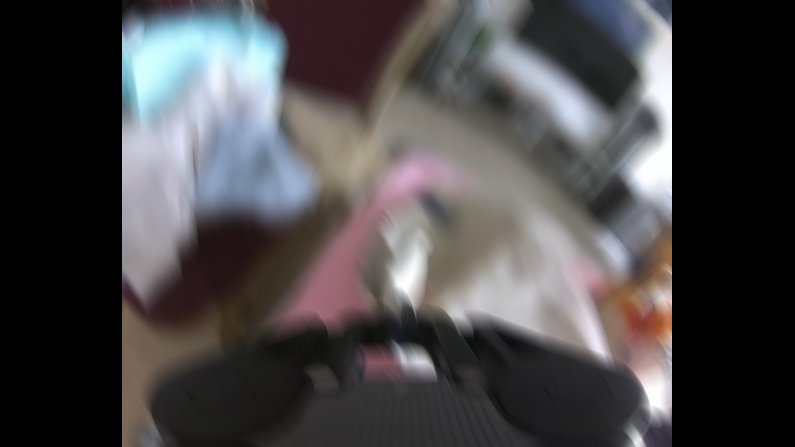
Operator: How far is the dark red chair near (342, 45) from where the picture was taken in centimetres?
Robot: roughly 32.5 centimeters
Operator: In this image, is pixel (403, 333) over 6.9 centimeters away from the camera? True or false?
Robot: true
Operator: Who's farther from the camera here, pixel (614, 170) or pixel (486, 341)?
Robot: pixel (614, 170)
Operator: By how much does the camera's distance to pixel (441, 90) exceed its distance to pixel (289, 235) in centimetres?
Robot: roughly 163.2 centimeters
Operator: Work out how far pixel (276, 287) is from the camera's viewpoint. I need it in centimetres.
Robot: roughly 25.4 centimeters
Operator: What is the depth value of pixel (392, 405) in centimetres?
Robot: roughly 5.1 centimeters
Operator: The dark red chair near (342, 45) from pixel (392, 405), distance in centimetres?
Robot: roughly 46.7 centimeters
